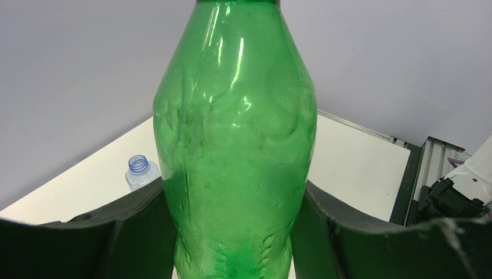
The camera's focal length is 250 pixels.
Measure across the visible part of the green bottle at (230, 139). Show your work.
Physical size ≈ 5.5 cm
Edge pixels: (155, 139), (314, 139)
Apparent size = 314 - 155 = 159 px
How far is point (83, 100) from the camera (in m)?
0.597
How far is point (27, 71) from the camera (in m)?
0.481
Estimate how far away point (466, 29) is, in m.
0.556
